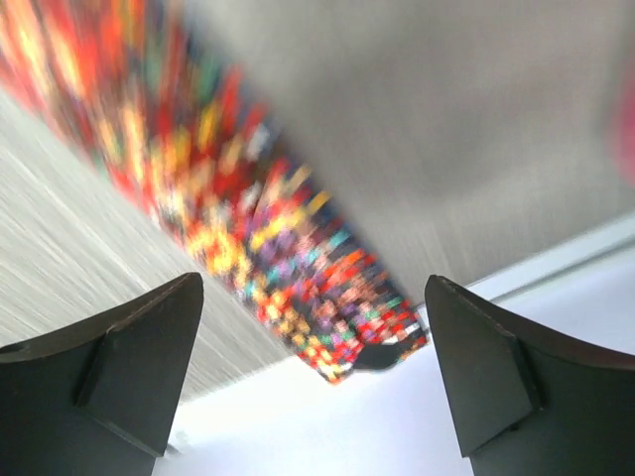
lateral correction for the fabric located at (164, 116): left
forward distance from the jaw tips along the approach axis to the fabric located at (164, 116) (cm): 6.0
